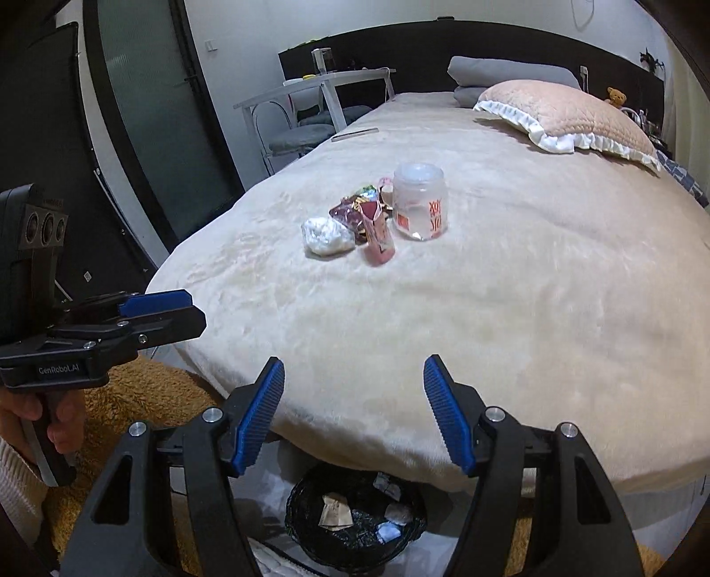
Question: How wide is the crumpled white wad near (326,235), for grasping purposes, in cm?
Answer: 6 cm or so.

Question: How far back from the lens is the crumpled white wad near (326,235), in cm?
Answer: 30 cm, roughly.

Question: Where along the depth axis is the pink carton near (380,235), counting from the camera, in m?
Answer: It's 0.28 m away.

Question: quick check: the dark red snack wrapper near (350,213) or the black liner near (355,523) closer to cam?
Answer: The dark red snack wrapper, by the look of it.

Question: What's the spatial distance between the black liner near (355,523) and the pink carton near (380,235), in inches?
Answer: ~23 in

